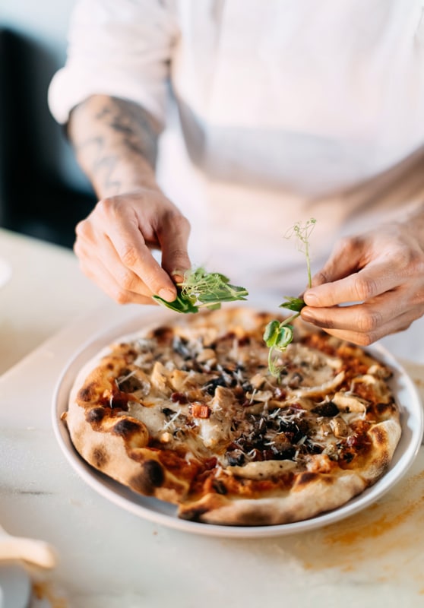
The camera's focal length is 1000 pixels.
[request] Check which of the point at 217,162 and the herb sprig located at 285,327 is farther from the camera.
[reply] point at 217,162
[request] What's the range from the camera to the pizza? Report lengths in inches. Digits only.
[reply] 34.5
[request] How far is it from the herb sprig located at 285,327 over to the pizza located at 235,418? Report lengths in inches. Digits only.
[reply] 3.6
